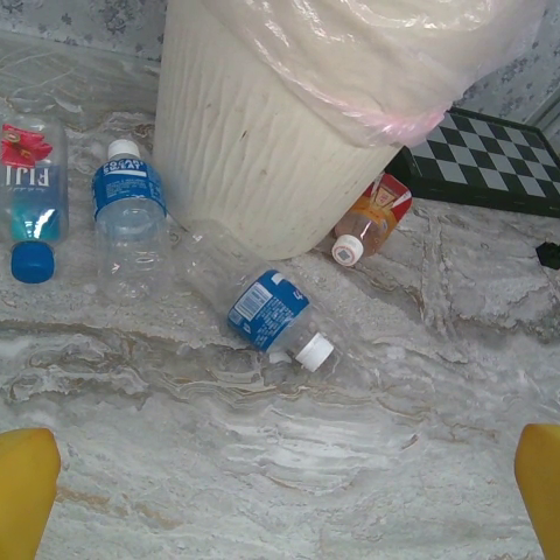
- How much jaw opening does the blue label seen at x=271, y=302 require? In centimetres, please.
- 6.1 centimetres wide.
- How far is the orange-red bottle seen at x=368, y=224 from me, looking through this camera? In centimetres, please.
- About 49.4 centimetres from the camera.
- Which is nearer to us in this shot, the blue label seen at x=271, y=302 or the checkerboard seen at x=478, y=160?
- That would be the blue label.
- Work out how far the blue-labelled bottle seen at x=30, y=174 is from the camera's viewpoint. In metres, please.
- That's 0.376 metres.
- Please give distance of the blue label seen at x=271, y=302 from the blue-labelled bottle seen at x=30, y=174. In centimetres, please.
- roughly 22.5 centimetres
